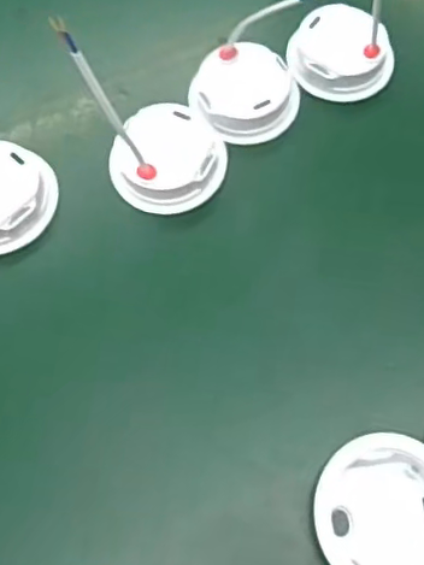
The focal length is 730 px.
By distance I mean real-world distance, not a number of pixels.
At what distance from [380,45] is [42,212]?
0.245 metres

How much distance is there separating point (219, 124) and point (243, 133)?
1.6 cm

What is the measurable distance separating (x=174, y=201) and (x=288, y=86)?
0.108 meters

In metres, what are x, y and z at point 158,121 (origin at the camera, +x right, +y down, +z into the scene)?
(-0.034, -0.101, 0.451)

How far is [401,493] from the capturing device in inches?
15.40

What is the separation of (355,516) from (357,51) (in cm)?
28.2

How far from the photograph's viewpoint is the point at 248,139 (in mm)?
466

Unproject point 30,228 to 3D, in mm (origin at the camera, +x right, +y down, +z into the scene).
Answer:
(-110, -34, 455)

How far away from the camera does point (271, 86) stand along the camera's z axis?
461mm

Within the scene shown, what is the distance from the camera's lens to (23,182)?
17.47 inches

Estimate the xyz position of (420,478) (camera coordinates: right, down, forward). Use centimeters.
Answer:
(10.9, 10.1, 39.1)

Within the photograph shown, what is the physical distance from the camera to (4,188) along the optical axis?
0.440 metres

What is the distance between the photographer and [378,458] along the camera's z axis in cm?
38.3

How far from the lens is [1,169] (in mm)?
445

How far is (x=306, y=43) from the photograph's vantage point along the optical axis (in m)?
0.477

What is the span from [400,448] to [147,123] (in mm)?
237

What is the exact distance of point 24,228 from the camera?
45.0 centimetres
